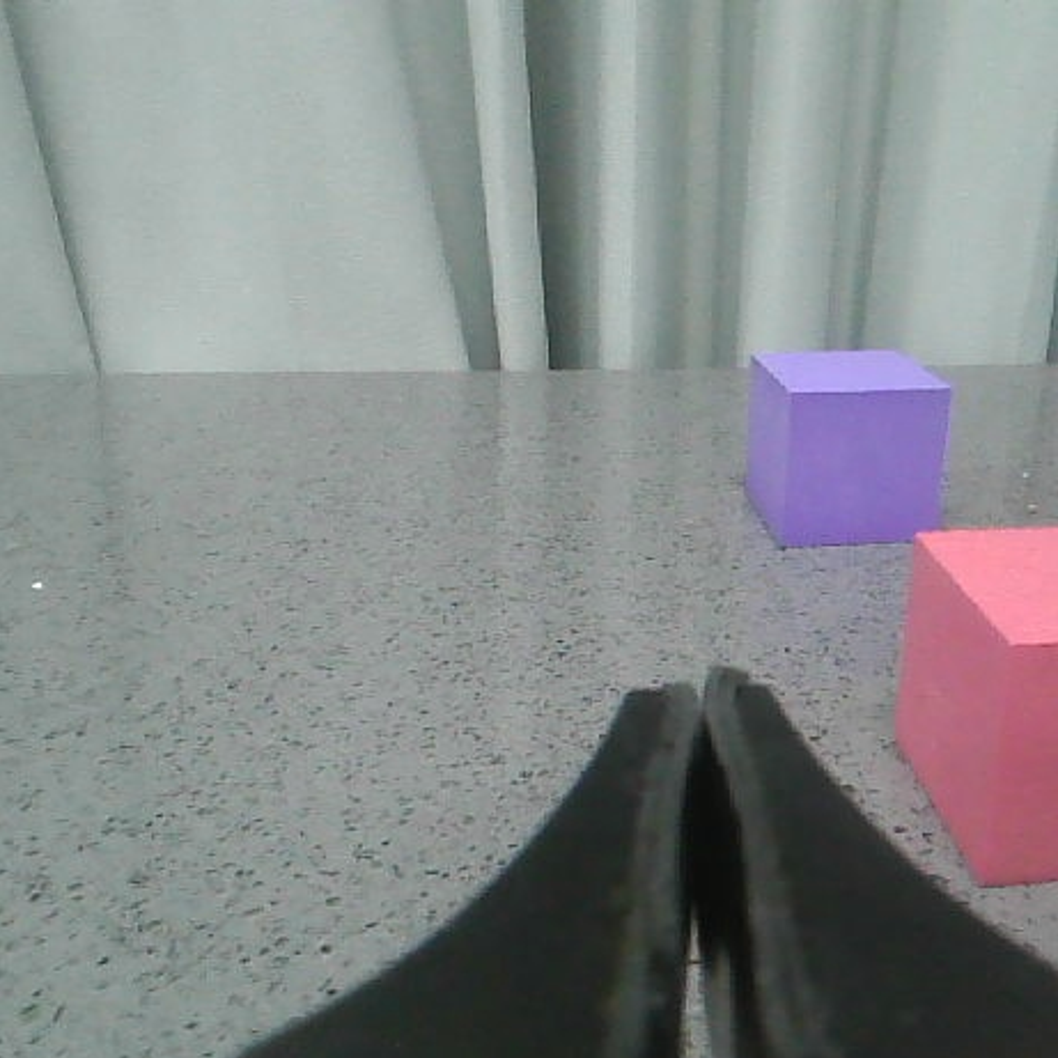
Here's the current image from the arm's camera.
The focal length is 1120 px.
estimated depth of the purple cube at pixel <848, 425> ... 0.399 m
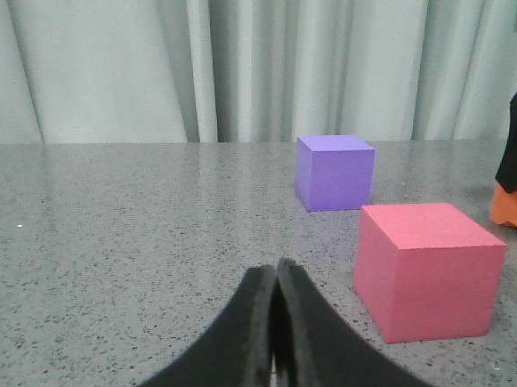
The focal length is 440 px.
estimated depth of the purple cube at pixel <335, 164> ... 0.398 m
